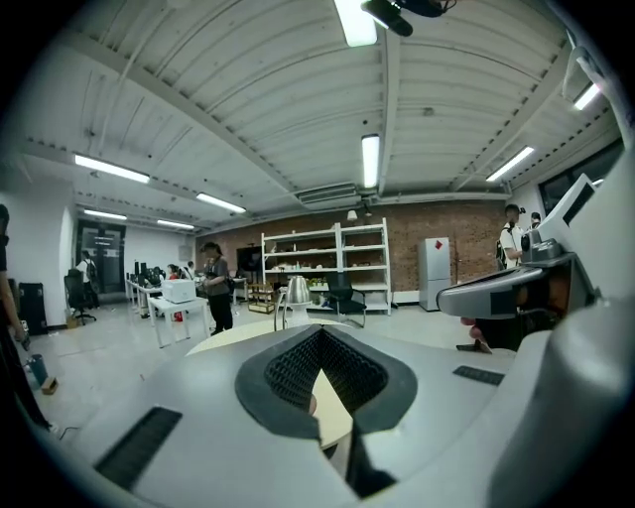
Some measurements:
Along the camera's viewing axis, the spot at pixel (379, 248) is 3.0 m out.
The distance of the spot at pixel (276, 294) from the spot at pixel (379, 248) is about 2.6 m.
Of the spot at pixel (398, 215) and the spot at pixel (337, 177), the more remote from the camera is the spot at pixel (398, 215).
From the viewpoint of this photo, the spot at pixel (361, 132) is 1.6 m away.
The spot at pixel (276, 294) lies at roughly 3.6 m from the camera.
